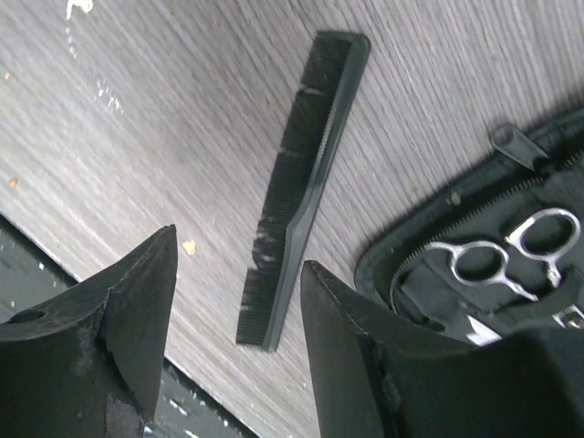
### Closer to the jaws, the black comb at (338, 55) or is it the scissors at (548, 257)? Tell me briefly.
It's the black comb that's closer.

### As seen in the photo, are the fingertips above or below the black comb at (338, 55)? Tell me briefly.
The fingertips appear below the black comb at (338, 55) in the photo.

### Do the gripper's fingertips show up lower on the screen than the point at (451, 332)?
No.

